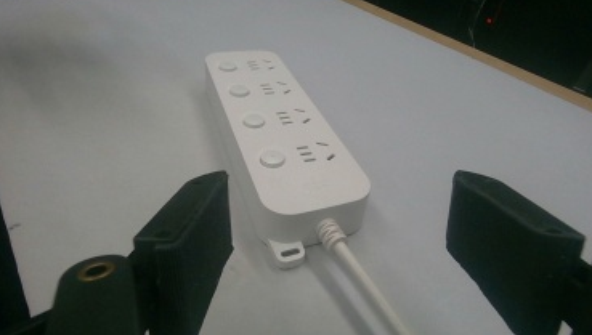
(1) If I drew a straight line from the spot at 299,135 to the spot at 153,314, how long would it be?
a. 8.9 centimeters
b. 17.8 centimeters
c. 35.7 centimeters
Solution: b. 17.8 centimeters
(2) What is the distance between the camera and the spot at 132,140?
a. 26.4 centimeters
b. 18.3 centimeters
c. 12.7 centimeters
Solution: a. 26.4 centimeters
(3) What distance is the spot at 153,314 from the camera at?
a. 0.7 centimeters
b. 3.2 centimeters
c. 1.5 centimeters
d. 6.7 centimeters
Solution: d. 6.7 centimeters
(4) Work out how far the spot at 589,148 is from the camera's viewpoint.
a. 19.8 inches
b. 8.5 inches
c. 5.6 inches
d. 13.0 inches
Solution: d. 13.0 inches
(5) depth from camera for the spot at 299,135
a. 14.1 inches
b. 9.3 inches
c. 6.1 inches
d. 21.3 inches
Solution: b. 9.3 inches
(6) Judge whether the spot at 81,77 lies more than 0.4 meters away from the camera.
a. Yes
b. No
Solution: b. No
